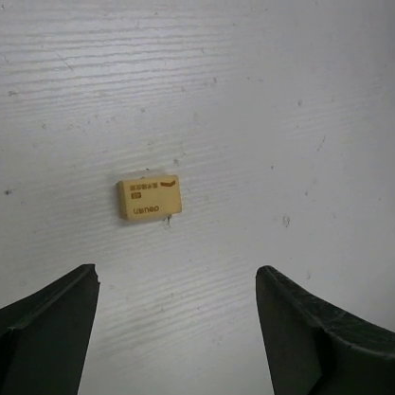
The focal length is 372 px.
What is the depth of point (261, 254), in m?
0.254
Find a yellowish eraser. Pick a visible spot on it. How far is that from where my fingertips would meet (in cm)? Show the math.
Where the fingertips would meet: at (175, 273), depth ≈ 14.9 cm
Yellowish eraser: at (150, 199), depth ≈ 20.3 cm
Forward = object depth − fingertip depth = 20.3 − 14.9 = 5.4 cm
Right of the fingertips ≈ -1.6 cm
Down from the fingertips ≈ -3.4 cm
Total distance = √(forward² + right² + down²) = √(5.4² + (-1.6)² + (-3.4)²) = 6.6 cm
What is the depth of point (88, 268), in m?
0.142
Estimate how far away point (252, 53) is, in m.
0.239
